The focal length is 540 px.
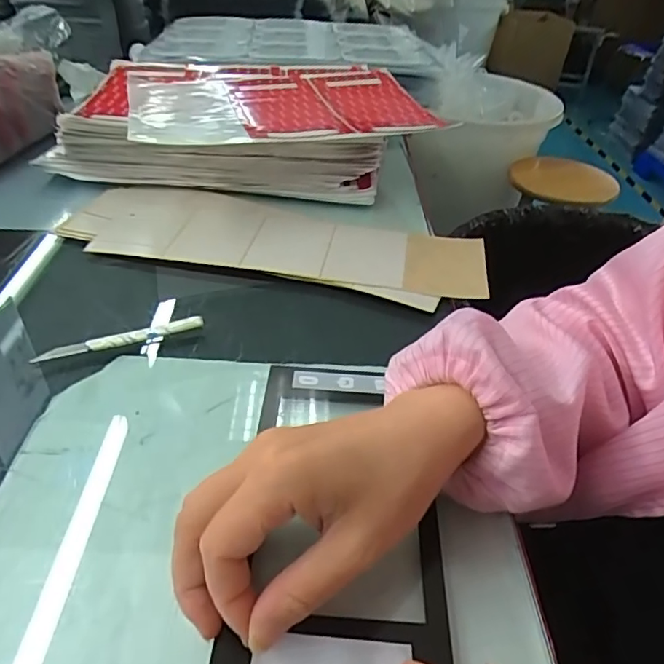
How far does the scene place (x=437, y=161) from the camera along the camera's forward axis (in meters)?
1.511

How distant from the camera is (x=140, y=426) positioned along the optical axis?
1.055 ft

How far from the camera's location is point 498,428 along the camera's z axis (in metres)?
0.251

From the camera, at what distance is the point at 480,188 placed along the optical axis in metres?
1.653

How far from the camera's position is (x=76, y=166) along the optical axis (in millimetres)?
535

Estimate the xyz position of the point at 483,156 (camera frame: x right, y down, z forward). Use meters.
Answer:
(0.442, -0.515, 1.578)

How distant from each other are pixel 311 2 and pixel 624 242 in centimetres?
97.0

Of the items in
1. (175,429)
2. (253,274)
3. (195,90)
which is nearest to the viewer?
(175,429)

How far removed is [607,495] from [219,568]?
0.224 m

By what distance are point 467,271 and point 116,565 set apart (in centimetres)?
33.2

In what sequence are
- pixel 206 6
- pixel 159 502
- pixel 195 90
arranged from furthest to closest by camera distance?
pixel 206 6
pixel 195 90
pixel 159 502

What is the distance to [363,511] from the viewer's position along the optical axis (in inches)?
8.42

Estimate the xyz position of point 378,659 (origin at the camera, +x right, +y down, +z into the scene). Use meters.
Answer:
(0.020, 0.136, 0.225)

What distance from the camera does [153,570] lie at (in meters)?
0.256

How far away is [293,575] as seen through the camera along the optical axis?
0.214m

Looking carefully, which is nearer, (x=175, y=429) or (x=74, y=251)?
(x=175, y=429)

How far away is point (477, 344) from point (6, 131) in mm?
565

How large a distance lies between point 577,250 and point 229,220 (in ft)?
2.556

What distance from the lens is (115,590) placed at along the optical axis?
24.9 centimetres

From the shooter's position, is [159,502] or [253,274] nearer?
[159,502]

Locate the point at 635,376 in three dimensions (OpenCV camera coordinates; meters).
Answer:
(0.181, 0.026, 0.322)

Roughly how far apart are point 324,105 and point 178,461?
1.399 feet

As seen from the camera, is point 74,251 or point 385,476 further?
point 74,251
